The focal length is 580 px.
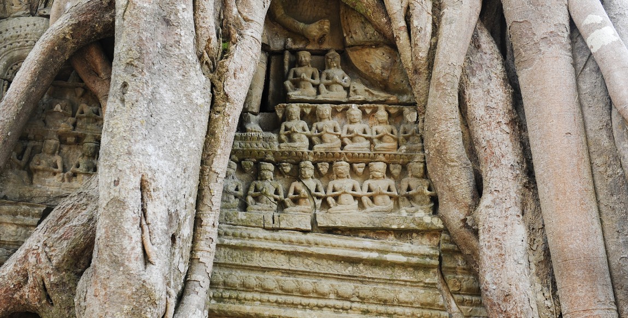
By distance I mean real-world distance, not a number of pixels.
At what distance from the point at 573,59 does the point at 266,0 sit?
2.18 metres

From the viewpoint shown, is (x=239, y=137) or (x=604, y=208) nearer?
(x=604, y=208)

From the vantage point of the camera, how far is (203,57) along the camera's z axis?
145 inches

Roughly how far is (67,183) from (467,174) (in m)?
2.76

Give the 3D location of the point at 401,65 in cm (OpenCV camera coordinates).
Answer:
(70, -75, 461)

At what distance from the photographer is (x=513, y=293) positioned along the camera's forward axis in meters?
3.45

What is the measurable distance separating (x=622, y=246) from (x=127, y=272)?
277cm

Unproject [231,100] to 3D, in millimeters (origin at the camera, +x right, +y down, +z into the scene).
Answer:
(-539, -384, 3766)

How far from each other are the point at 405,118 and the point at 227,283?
182 centimetres

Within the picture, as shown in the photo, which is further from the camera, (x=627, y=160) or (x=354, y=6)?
(x=354, y=6)

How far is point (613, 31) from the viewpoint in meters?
3.67

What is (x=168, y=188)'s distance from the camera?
3.19 metres

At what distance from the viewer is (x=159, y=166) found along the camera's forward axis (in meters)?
3.16

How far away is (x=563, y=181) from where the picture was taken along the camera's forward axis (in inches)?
138

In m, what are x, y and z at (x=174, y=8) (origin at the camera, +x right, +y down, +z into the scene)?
(-0.86, -0.93, 3.54)

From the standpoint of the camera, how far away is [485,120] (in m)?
3.96

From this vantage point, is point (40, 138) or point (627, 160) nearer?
point (627, 160)

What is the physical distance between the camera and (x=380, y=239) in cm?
397

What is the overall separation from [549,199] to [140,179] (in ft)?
7.89

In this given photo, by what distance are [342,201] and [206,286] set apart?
1161 millimetres

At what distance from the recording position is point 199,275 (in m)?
3.42
